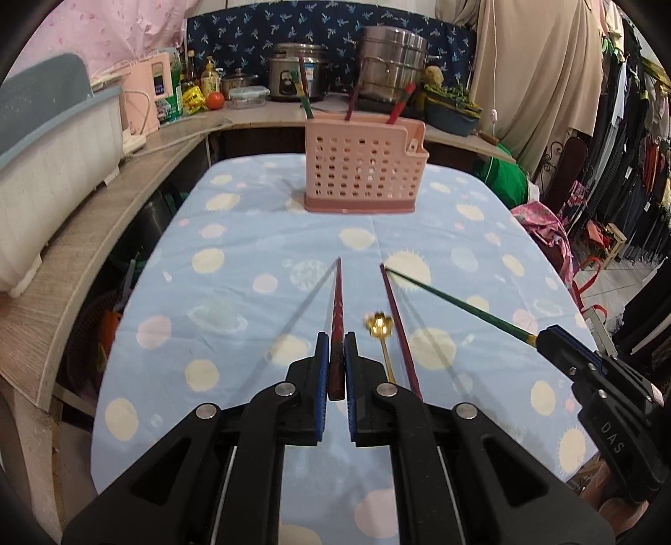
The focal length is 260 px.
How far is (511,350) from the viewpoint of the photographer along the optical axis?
246mm

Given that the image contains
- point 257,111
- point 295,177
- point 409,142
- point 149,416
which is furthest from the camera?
point 257,111

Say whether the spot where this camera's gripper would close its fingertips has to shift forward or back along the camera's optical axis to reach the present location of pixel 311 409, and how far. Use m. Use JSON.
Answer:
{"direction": "back", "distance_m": 0.060}

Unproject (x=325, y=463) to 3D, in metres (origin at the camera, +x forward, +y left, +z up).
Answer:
(0.168, 0.009, -0.156)

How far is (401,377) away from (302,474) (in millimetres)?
128

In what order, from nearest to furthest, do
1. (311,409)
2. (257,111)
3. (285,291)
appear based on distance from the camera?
(311,409), (285,291), (257,111)

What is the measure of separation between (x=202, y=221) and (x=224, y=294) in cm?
15.9

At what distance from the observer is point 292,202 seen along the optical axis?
1.341 feet

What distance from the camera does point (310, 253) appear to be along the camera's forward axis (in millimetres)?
329

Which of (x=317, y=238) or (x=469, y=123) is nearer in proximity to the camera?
(x=317, y=238)

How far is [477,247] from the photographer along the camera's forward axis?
1.202ft

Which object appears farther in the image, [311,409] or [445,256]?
[445,256]

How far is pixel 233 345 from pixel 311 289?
10.7 cm

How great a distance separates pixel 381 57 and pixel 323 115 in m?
0.663

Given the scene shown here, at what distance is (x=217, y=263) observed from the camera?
304 mm

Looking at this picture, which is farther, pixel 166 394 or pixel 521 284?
pixel 521 284

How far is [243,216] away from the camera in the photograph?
14.72 inches

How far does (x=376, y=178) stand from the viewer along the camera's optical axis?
36.0 cm

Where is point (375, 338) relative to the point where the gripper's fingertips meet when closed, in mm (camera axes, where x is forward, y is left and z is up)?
(123, -40, -33)

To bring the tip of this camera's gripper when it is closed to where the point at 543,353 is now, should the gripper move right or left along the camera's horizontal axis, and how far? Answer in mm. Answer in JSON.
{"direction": "right", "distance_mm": 145}

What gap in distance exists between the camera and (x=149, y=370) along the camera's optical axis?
0.197 m

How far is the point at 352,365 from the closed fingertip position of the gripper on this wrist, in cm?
3.9

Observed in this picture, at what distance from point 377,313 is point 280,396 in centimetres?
20.1

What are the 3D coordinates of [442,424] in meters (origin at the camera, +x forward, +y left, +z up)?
(0.064, -0.032, -0.046)

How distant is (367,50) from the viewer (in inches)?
26.81

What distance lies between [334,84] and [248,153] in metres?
0.658

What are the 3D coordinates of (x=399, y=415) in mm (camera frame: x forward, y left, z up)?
(64, -18, -41)
